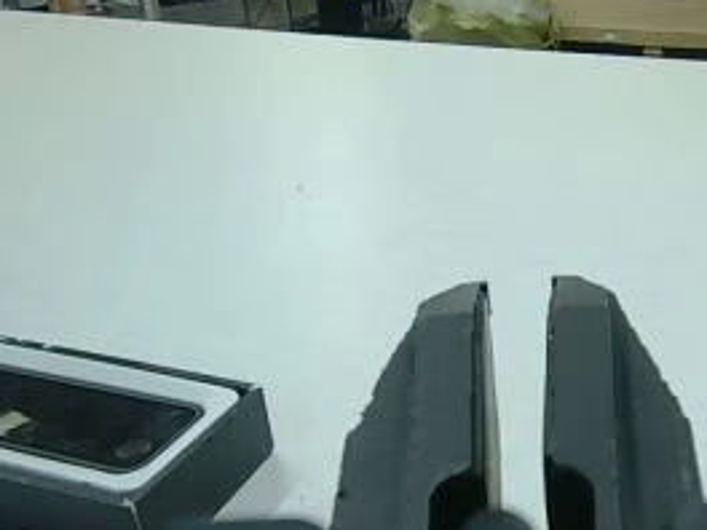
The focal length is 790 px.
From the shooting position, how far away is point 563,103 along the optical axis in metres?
0.53

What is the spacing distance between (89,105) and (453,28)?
2.06 m

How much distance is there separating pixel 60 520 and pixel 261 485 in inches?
1.77

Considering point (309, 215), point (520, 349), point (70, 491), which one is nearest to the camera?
point (70, 491)

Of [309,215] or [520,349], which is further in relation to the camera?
[309,215]

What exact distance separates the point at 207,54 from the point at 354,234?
44.1 cm

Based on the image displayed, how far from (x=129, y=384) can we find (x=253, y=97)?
0.41m

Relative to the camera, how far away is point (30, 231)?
393 mm

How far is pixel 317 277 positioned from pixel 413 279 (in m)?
0.04

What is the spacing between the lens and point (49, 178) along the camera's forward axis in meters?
0.46

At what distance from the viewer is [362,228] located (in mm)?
362

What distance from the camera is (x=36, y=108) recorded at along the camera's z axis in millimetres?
598

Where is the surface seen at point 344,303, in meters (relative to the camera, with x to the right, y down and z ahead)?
(-0.003, 0.014, 0.298)

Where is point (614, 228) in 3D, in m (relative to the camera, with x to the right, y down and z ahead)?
(0.113, -0.017, 0.336)

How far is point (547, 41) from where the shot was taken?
8.139 feet

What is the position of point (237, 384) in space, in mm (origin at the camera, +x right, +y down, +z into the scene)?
(-30, 31, 216)

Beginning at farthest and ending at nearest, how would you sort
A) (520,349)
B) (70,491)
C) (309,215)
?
(309,215)
(520,349)
(70,491)

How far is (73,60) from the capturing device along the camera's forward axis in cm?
74.5

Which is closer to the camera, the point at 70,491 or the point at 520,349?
the point at 70,491

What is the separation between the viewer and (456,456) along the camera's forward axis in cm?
7.8

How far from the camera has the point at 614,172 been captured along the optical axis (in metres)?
0.40

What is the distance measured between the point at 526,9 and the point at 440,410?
8.362 feet
